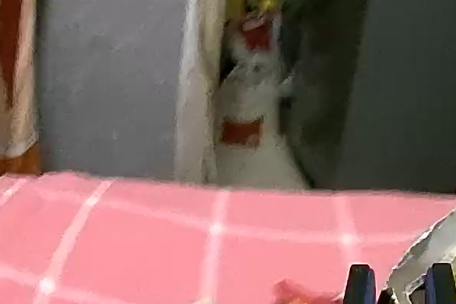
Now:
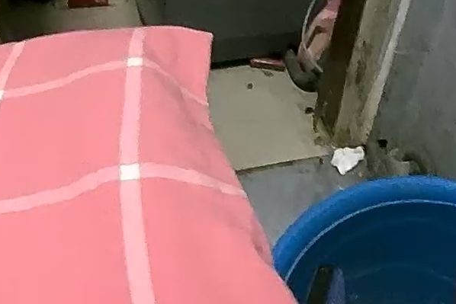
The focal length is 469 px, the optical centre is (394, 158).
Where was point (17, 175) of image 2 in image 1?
out of view
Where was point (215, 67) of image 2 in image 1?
hidden
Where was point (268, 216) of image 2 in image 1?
out of view
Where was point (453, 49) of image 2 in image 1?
out of view
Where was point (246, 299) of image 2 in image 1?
out of view
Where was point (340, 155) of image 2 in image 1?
out of view
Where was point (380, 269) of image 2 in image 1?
out of view
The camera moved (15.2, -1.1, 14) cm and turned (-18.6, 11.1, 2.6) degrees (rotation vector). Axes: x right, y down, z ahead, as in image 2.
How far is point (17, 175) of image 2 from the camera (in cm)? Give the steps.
In image 1: out of view, so can't triangulate
Depth by eye ≈ 18.4 cm
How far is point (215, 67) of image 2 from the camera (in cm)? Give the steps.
In image 1: hidden, so can't triangulate
Depth by eye ≈ 116.7 cm
